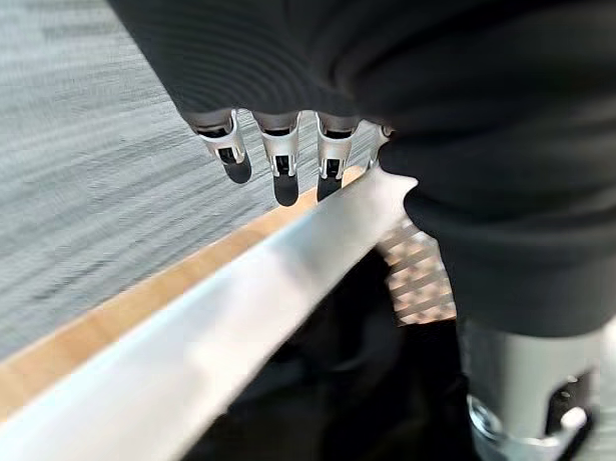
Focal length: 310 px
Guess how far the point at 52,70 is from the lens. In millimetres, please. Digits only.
591
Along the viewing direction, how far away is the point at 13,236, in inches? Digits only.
18.9
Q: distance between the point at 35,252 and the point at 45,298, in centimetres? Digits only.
7.2
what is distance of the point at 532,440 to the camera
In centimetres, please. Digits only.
7.7
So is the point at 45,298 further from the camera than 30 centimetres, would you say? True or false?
True
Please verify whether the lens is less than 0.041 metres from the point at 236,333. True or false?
False
